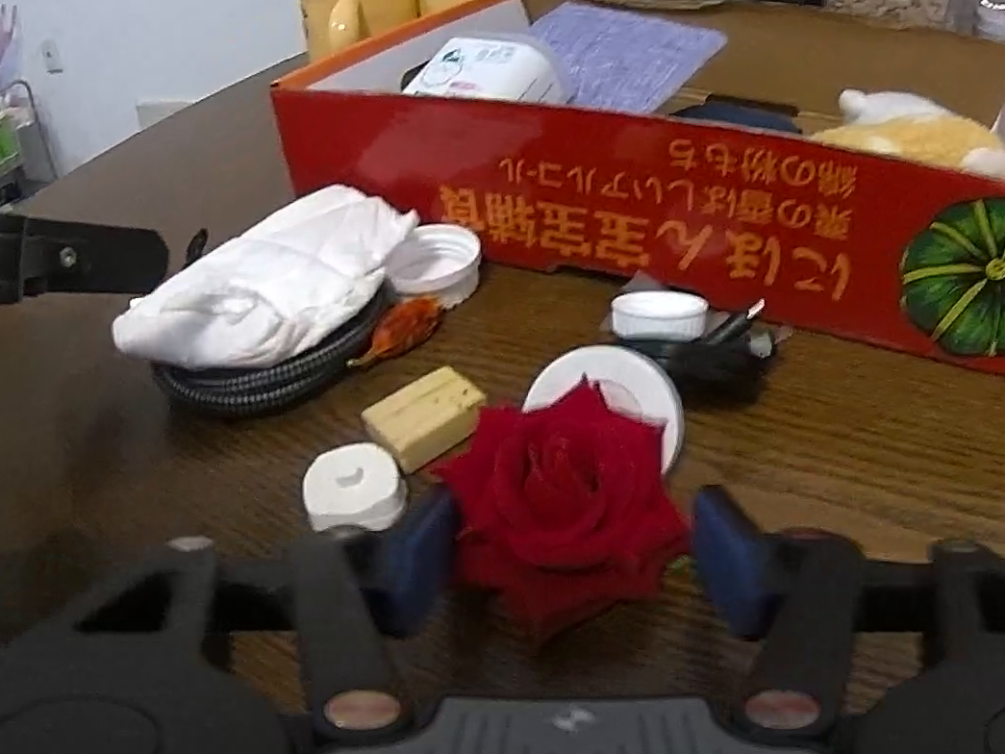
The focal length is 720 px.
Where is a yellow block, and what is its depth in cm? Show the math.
Position in the image: (426, 416)
Opposite edges: (380, 447), (479, 387)
Span in pixels = √((479 - 380)² + (447 - 387)²) = 116 px
Actual span ≈ 3.4 cm
Distance = focal length · actual span / span in pixels = 720 · 3.4 / 116 = 21.1 cm
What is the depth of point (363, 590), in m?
0.082
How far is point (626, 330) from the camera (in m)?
0.224
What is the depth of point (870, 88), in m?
0.383
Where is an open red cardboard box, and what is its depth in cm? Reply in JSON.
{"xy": [669, 234], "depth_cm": 23.8}
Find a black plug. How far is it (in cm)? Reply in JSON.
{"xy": [717, 364], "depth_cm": 20.1}
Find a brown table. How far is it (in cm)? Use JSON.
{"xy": [958, 503], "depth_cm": 17.5}
